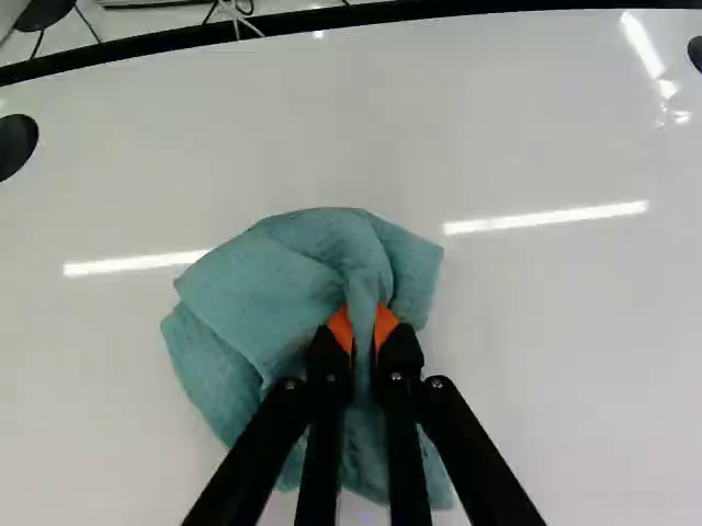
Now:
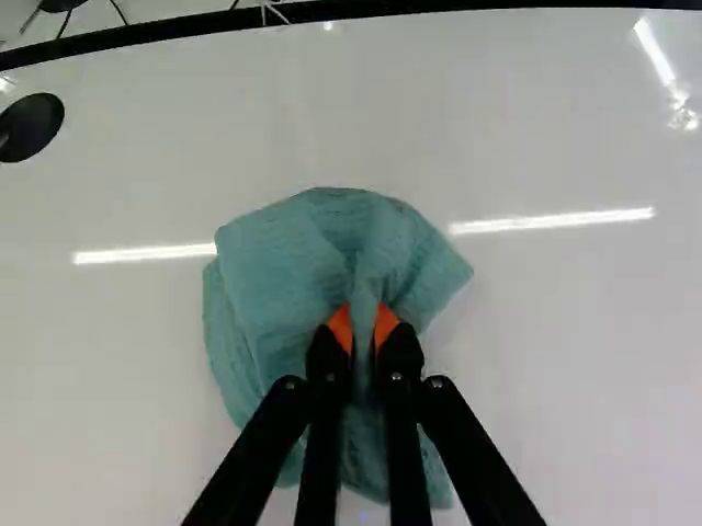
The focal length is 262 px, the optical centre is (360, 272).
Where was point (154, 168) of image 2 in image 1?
[130, 186]
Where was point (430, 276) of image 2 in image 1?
[418, 285]
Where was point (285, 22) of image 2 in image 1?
[260, 35]
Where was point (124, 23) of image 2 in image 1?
[97, 41]
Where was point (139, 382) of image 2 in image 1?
[118, 412]
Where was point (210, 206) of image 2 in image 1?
[188, 222]
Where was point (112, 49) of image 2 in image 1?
[87, 68]
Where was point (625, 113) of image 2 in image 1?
[610, 107]
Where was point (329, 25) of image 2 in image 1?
[306, 34]
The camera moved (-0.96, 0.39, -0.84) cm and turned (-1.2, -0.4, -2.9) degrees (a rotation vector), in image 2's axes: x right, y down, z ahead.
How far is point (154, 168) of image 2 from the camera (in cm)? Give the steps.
Match in image 1: (130, 186)
Lens distortion: small
Corrected for the turn = (130, 186) rotated by (1.2, 0.4, 2.9) degrees = (136, 169)
Shift in x = 136 − 154 = -18 px
Pixels from centre = 136 − 360 = -224 px
Depth = (focal length × move right − pixels from centre × move ahead) / shift = (262 × (-0.96) − (-224) × (-0.84)) / (-18) = (-251.52 − 188.16) / (-18) = -439.68 / (-18) = 24.4 cm
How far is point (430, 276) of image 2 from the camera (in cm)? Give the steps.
Match in image 1: (418, 285)
Lens distortion: small
Corrected for the turn = (418, 285) rotated by (1.2, 0.4, 2.9) degrees = (419, 282)
Shift in x = 419 − 430 = -11 px
Pixels from centre = 419 − 360 = 59 px
Depth = (focal length × move right − pixels from centre × move ahead) / shift = (262 × (-0.96) − 59 × (-0.84)) / (-11) = (-251.52 − (-49.56)) / (-11) = -201.96 / (-11) = 18.4 cm
